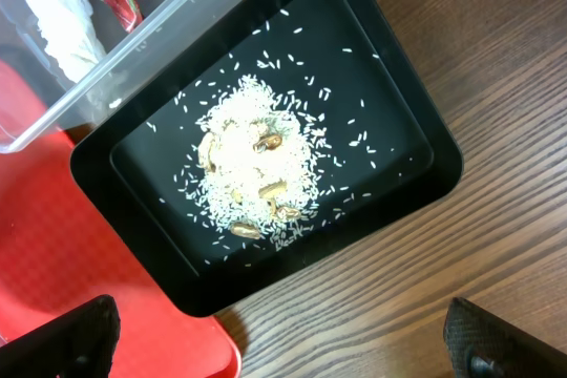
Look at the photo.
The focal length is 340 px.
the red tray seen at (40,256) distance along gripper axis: 0.232 m
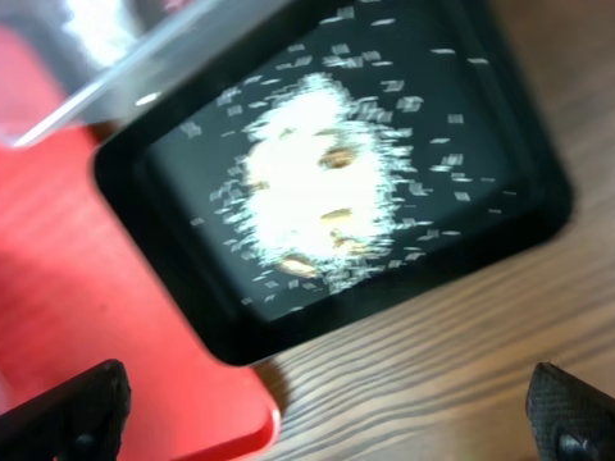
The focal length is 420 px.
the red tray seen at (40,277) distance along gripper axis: 0.248 m
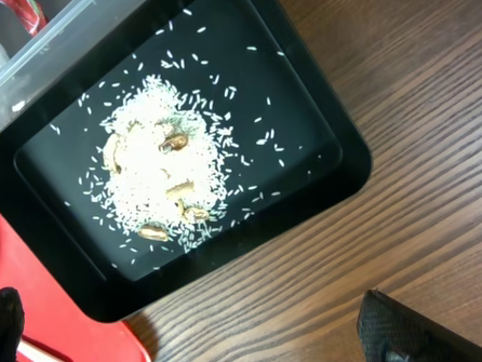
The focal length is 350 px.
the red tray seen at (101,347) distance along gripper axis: 0.189 m
